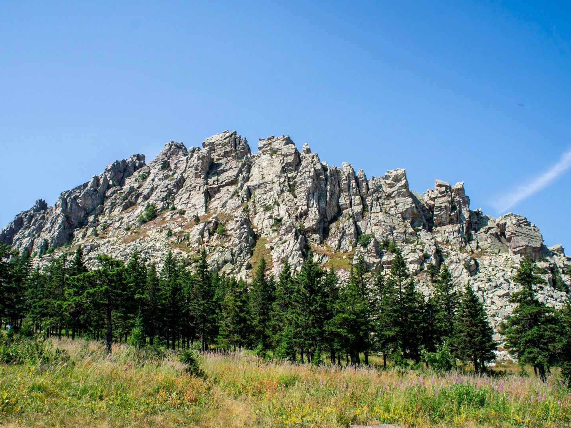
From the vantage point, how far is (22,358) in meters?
9.25

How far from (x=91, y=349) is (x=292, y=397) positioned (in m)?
7.64

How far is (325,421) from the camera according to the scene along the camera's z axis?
7231 mm

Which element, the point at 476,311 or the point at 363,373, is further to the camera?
the point at 476,311

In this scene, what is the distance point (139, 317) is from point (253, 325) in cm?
1688

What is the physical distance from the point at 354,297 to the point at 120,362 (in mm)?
41562

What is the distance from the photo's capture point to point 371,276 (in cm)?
7896

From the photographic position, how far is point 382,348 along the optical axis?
4412cm

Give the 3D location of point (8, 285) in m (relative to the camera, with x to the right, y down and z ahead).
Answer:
(-32.98, 8.55, 36.34)

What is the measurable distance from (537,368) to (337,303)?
3906 centimetres

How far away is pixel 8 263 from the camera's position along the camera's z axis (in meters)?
38.1

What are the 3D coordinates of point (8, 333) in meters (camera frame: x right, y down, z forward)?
(-10.90, 4.72, 12.05)

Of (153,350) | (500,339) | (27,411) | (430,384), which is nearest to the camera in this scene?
(27,411)

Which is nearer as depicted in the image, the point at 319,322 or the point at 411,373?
the point at 411,373

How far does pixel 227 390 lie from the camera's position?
30.5ft

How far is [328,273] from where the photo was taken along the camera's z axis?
203ft

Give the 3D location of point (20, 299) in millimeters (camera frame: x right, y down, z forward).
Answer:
(-41580, 13513, 48045)

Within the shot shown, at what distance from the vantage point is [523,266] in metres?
34.9

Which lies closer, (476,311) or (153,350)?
(153,350)

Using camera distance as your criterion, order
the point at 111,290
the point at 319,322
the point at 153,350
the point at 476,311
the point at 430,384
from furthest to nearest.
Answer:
1. the point at 476,311
2. the point at 319,322
3. the point at 111,290
4. the point at 153,350
5. the point at 430,384

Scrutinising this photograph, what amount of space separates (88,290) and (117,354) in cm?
1269

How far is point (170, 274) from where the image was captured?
72.6 m

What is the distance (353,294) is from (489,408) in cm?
4184
